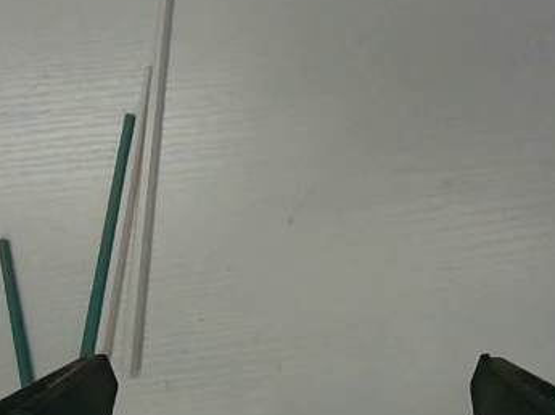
To push the thin teal chopstick near (98, 285) toward the gripper, which side of it should your hand go on, right or left, as seen from the camera?
1) left 2) right
-> 1) left
When the thin teal chopstick near (98, 285) is dragged toward the photo's centre, which side of it leads, right or left?
1) right 2) left
-> 1) right
